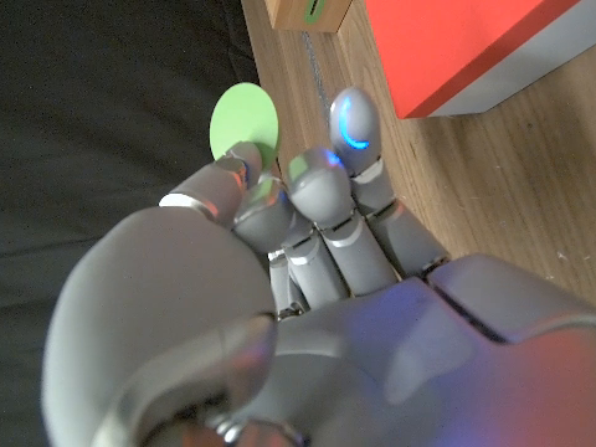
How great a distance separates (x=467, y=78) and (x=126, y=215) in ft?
2.054

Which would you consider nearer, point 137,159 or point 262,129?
point 262,129

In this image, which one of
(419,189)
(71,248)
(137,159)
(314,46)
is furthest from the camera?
(137,159)

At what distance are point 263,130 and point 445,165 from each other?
193 mm

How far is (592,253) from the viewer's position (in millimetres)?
166

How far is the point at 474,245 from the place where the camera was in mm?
234

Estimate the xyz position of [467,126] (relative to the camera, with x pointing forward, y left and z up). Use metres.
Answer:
(0.224, -0.135, 0.071)

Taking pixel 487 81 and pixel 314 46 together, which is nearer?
pixel 487 81

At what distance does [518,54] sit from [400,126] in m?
0.153

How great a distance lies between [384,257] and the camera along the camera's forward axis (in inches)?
3.78

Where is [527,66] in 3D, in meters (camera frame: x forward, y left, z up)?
(0.153, -0.124, 0.078)

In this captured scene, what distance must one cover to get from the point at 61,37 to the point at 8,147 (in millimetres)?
247

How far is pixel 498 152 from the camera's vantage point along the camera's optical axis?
0.675ft

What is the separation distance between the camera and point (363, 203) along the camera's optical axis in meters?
0.097

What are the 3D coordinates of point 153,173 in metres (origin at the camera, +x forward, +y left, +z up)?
(0.608, 0.319, 0.101)

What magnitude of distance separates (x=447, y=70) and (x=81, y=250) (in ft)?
2.166

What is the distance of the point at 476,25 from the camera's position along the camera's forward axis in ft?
0.423

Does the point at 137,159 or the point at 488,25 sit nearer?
the point at 488,25

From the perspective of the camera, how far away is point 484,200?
0.220 metres

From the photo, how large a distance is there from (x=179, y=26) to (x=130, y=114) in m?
0.244

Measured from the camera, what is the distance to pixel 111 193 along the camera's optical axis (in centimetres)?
57.9

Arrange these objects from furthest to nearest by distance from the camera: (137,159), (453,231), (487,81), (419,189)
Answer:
(137,159) > (419,189) > (453,231) > (487,81)

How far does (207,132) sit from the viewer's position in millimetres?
658
